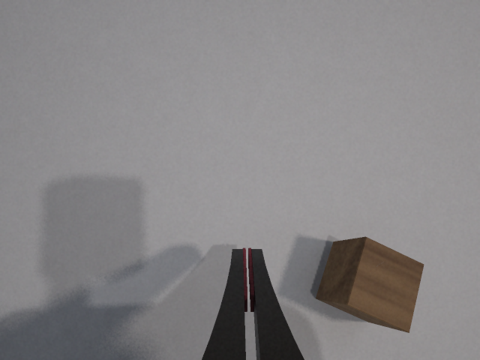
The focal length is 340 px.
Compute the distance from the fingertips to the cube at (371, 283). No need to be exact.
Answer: 2 inches
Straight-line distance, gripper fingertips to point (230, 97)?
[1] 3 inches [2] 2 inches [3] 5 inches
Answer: 1
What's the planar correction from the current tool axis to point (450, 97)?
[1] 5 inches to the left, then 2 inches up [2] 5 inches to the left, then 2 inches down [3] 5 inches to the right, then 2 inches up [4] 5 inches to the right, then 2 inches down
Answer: 3
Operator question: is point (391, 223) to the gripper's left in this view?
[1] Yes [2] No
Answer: 2
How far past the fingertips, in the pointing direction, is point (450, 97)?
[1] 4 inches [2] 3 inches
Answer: 1
